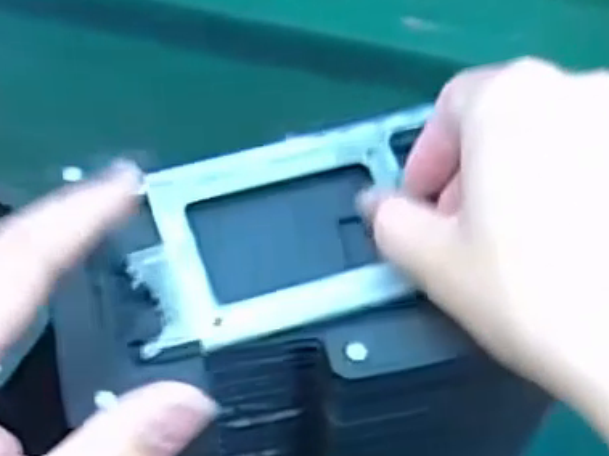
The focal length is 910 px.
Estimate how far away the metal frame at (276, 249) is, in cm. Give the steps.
Edges: (140, 356), (426, 111)
Real span ≈ 13.2 cm
Span in the image = √((426 - 140)² + (356 - 111)²) = 377 px
Depth = focal length × real span / span in the image = 910 × 13.2 / 377 = 31.9 cm
